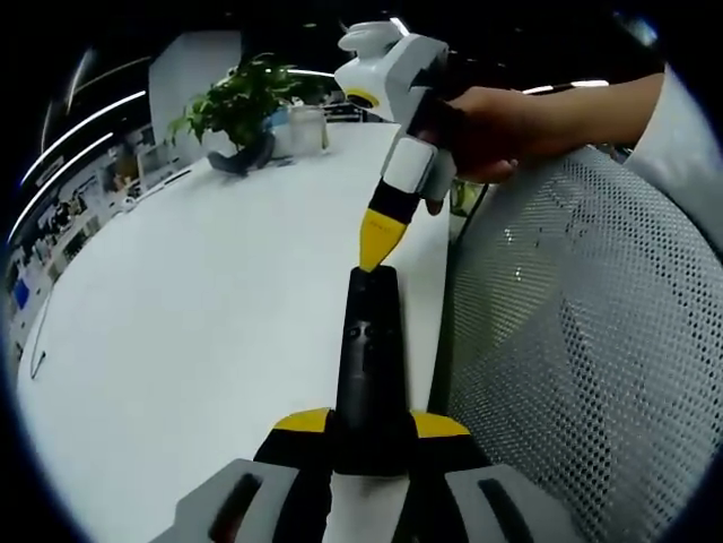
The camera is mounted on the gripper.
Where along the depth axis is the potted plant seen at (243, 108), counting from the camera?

15.4 inches

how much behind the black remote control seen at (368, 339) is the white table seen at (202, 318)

1.4 inches

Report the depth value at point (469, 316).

6.4 inches

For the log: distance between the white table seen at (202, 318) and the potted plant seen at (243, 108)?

21.7 inches

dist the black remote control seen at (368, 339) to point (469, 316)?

3.1 inches

